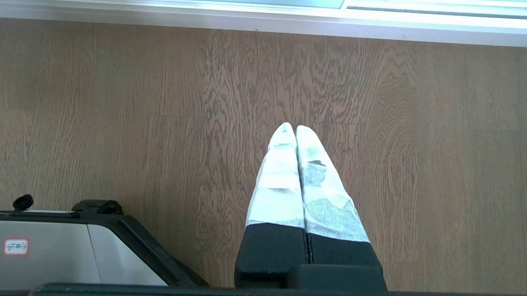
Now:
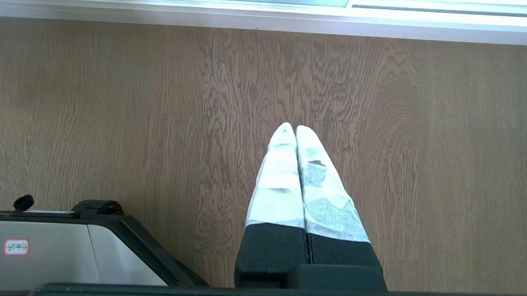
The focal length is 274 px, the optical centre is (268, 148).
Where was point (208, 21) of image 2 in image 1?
[208, 22]
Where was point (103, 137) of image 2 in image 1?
[102, 139]
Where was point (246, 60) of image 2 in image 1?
[245, 61]
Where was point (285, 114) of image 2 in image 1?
[285, 116]
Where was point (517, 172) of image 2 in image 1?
[517, 174]
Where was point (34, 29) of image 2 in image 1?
[34, 30]
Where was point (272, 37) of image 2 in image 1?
[272, 38]
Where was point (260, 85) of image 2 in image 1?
[260, 86]
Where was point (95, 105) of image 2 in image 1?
[94, 106]
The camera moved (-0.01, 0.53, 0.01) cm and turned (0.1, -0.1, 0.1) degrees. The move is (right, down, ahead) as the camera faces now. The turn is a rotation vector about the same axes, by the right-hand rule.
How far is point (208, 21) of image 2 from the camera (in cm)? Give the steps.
Same point in image 1: (208, 22)
Lens distortion: small
Corrected for the turn = (208, 22) rotated by (-0.1, 0.1, -0.1) degrees = (208, 23)
Shift in y = 23 - 21 = 2 px, too small to triangulate
Depth by eye ≈ 65.6 cm
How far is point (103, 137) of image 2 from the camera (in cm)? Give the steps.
Same point in image 1: (102, 139)
Lens distortion: small
Corrected for the turn = (102, 139) rotated by (-0.1, 0.1, -0.1) degrees = (103, 140)
Shift in y = 140 - 137 = 3 px, too small to triangulate
Depth by eye ≈ 64.3 cm
